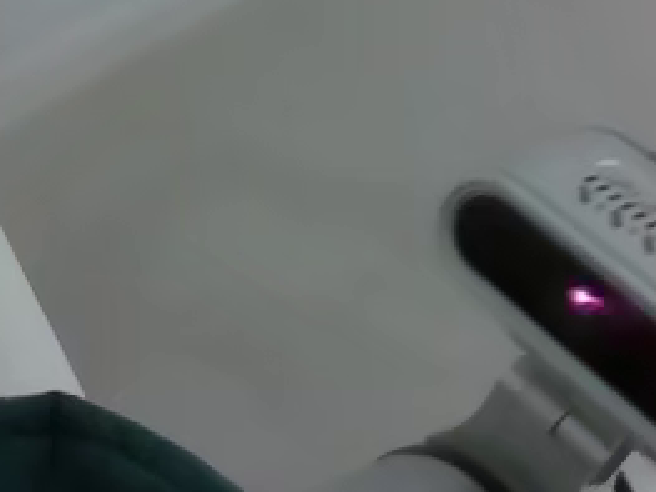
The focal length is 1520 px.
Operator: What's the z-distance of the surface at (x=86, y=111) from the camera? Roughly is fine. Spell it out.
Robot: one hundred sixty-eight centimetres
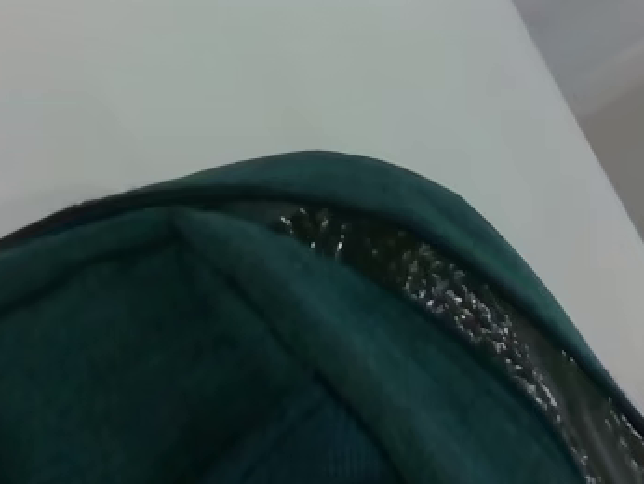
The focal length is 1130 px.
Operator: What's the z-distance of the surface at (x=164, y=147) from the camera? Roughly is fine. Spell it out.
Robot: forty-eight centimetres
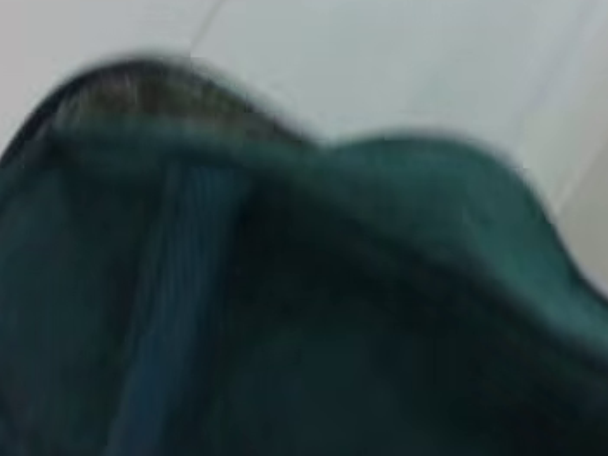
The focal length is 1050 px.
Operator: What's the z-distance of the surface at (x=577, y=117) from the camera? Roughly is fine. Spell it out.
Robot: one hundred forty-eight centimetres
